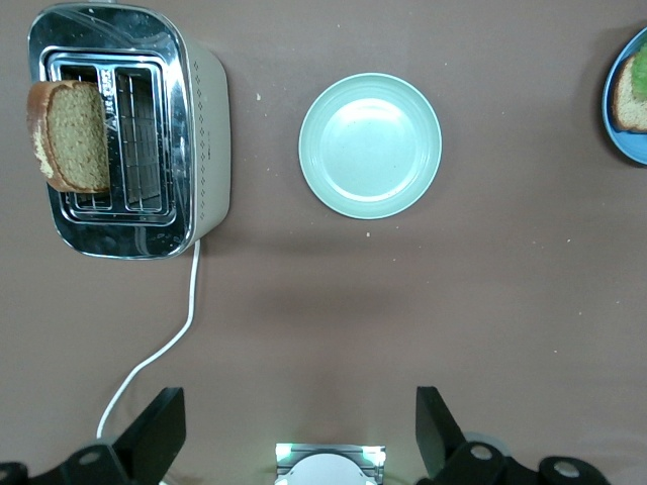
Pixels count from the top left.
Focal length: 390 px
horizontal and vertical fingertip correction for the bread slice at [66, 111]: Left: 9.1in, then up: 6.7in
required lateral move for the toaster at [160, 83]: Left
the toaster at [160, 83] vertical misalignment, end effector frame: Up: 7.9in
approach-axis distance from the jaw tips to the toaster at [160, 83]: 9.0in
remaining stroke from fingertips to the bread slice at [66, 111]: 8.2in
